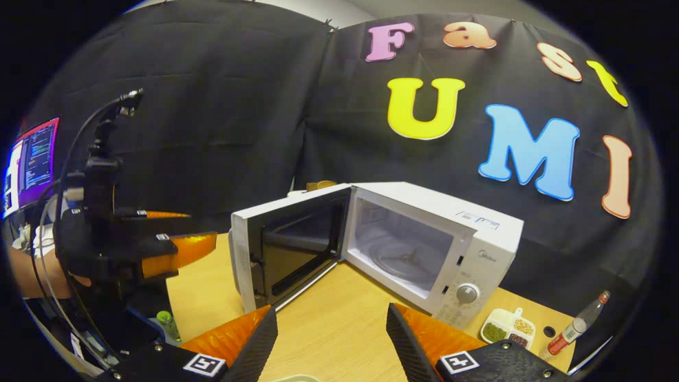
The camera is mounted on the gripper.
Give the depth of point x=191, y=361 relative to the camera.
It's 0.049m away.
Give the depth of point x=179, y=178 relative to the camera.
It's 0.942m away.
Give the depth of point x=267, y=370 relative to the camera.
It's 0.207m away.
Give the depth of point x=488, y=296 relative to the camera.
It's 0.275m away.
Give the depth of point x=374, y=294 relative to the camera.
It's 0.444m away.
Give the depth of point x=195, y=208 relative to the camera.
It's 1.004m away.
